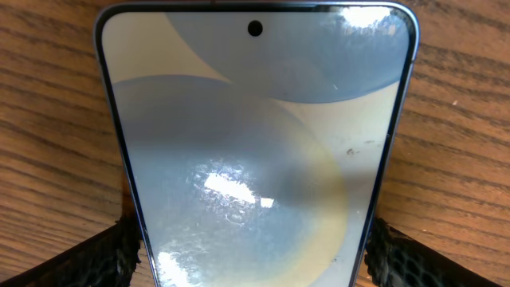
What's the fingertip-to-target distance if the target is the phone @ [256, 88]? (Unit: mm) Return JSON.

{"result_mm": 56}

